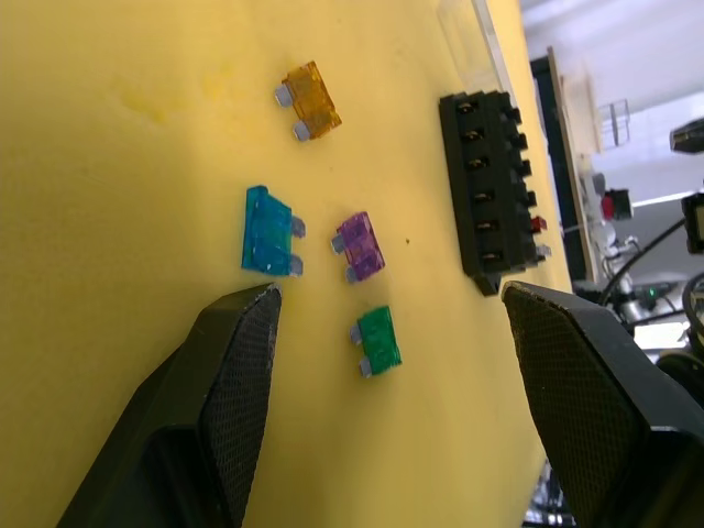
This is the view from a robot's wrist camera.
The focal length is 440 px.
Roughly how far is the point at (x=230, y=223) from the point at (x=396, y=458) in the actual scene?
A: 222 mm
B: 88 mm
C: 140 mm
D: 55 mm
B
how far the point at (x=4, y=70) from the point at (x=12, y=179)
16 mm.
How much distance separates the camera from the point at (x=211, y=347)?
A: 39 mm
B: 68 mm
B
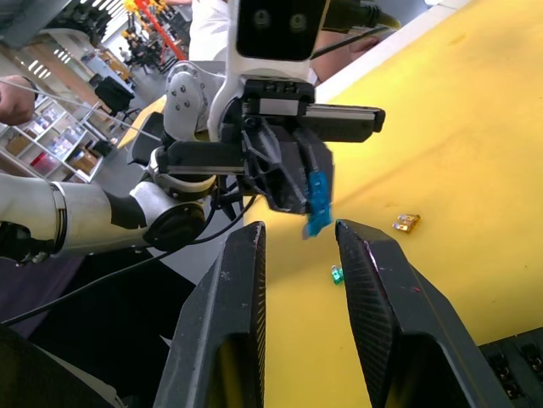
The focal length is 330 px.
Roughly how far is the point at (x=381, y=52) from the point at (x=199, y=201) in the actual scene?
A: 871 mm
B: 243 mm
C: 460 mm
C
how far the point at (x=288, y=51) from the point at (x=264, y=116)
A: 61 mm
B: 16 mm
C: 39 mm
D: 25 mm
C
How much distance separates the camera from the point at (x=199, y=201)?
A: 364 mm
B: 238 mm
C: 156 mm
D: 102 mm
A
